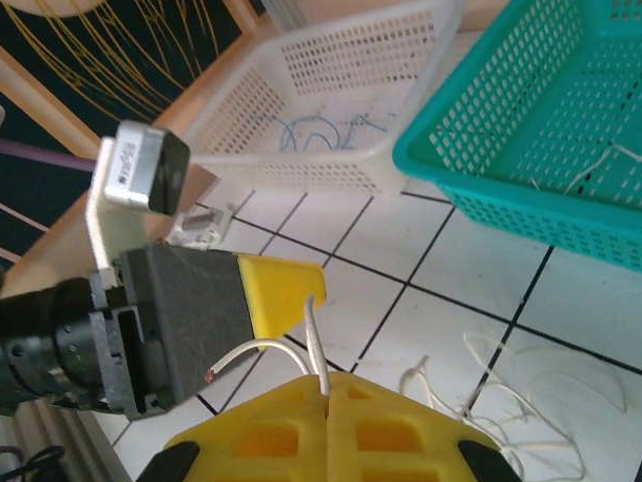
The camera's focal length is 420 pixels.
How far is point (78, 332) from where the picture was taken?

I'd say 19.2 centimeters.

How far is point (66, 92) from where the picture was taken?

I'd say 57.4 centimeters.

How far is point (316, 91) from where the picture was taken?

I'd say 66.6 centimeters.

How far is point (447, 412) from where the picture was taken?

I'd say 30.8 centimeters.

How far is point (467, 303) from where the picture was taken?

I'd say 35.3 centimeters.

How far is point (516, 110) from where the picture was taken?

I'd say 41.7 centimeters.

